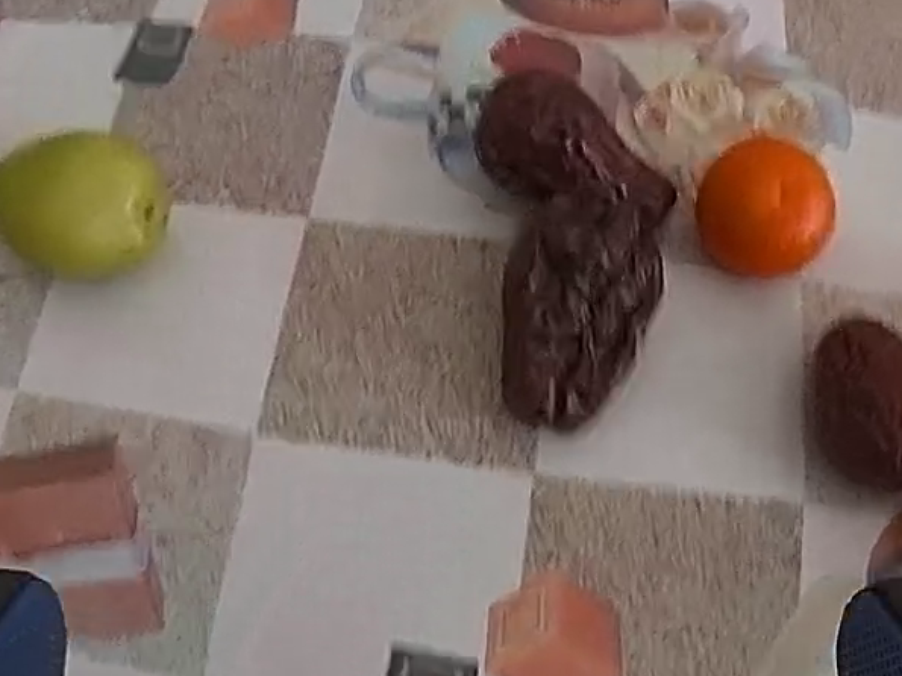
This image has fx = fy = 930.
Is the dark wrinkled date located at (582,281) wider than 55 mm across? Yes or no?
No.
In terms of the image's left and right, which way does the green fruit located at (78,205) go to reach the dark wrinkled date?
Right.
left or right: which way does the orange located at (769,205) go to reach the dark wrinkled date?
Left.
